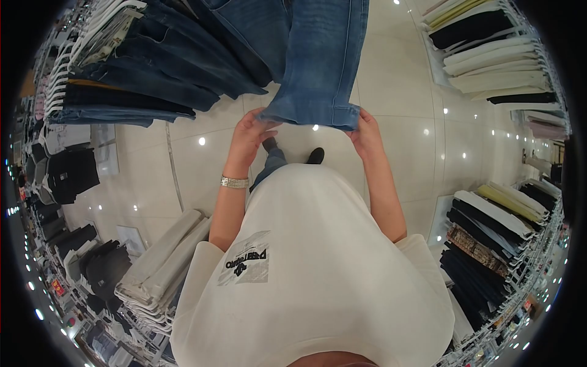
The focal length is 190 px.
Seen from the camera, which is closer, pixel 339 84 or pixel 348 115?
pixel 348 115

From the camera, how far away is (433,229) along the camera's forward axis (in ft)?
5.083

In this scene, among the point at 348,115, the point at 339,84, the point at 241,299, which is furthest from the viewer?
the point at 339,84

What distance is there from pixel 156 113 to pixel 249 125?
3.090ft

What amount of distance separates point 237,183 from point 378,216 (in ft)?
1.118

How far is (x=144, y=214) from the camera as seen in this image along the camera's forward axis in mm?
1629

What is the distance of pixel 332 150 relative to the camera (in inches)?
58.70

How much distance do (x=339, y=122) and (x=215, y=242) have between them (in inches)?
15.28

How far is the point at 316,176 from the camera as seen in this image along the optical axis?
1.321ft

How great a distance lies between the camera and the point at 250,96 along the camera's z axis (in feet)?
4.482

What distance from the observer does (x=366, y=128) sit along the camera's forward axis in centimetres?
38.5

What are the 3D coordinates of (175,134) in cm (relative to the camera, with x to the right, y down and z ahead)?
(-106.1, -41.9, 142.5)

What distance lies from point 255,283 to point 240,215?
0.228 meters

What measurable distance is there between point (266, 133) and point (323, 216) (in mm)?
259

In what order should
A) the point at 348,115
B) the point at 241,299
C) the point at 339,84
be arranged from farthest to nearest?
the point at 339,84 > the point at 348,115 > the point at 241,299

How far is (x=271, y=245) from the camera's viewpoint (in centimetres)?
24.7

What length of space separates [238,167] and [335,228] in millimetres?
246

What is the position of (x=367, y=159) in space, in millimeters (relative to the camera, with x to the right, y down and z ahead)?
(177, -50, 419)

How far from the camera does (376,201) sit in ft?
1.361

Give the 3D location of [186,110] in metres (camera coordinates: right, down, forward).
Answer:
(-0.707, -0.468, 1.040)

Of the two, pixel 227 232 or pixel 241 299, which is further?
pixel 227 232

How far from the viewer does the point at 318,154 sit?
141.9 centimetres
